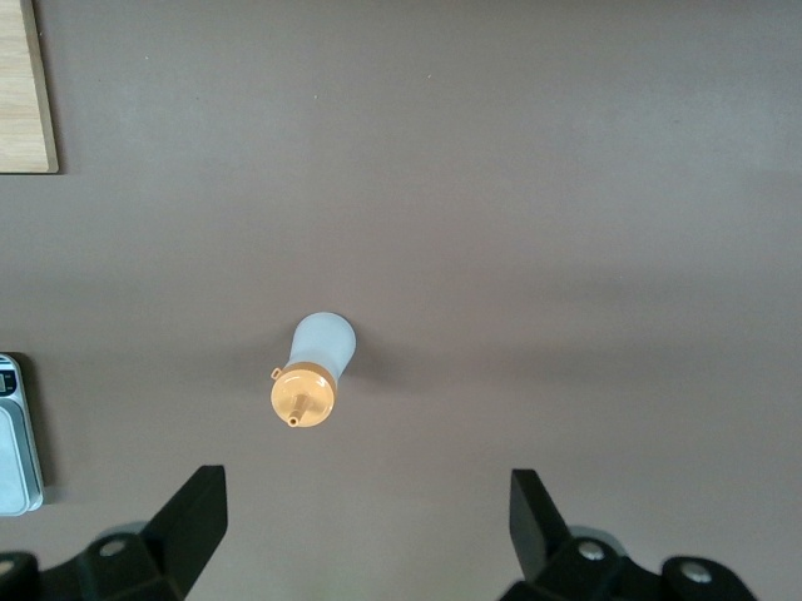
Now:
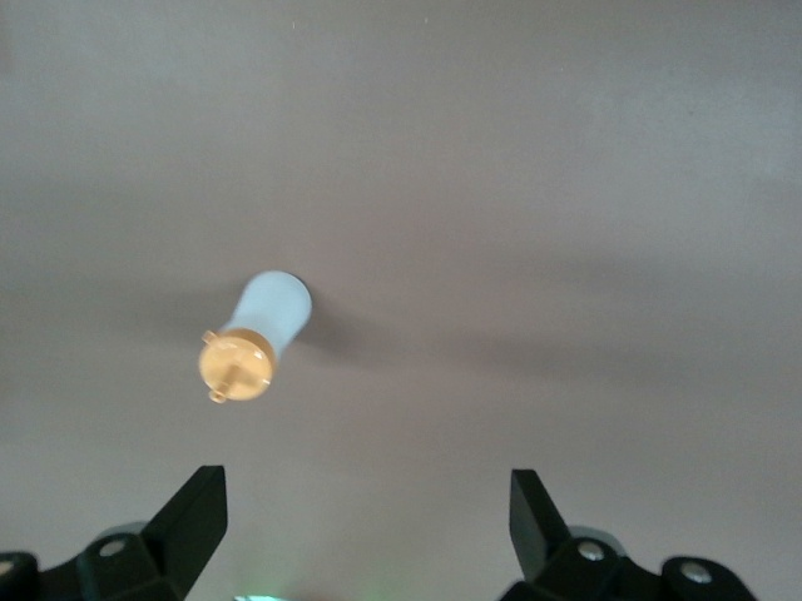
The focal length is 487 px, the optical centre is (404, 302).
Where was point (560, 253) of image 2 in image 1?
[578, 262]
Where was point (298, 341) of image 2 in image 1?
[348, 373]
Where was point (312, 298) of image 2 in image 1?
[356, 333]
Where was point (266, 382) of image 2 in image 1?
[329, 407]
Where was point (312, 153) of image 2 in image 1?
[343, 203]
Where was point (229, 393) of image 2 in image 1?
[299, 420]
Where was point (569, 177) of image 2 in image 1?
[575, 192]
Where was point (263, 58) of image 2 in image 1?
[292, 128]
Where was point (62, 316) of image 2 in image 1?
[134, 376]
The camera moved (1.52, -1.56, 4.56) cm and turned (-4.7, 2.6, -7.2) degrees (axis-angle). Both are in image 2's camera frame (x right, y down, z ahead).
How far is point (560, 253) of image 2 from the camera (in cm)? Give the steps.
Match in image 1: (578, 262)
Lens distortion: small
Without the rotation = (578, 262) rotated by (4.7, -2.6, 7.2) degrees = (561, 243)
Shift in y = 243 - 253 = -10 px
Pixels from centre = 243 - 302 = -59 px
Depth = (focal length · move down - pixels from centre · move ahead) / shift = (487 · (-1.56) - (-59) · 4.56) / (-10) = (-759.72 - (-269.04)) / (-10) = -490.68 / (-10) = 49.1 cm
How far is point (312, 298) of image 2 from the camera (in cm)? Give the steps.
Match in image 1: (356, 333)
Lens distortion: small
Without the rotation = (356, 333) rotated by (4.7, -2.6, 7.2) degrees = (333, 285)
Shift in x = 333 - 312 = 21 px
Pixels from centre = 333 - 404 = -71 px
Depth = (focal length · move right - pixels from centre · move ahead) / shift = (487 · 1.52 - (-71) · 4.56) / 21 = (740.24 - (-323.76)) / 21 = 1064 / 21 = 50.7 cm
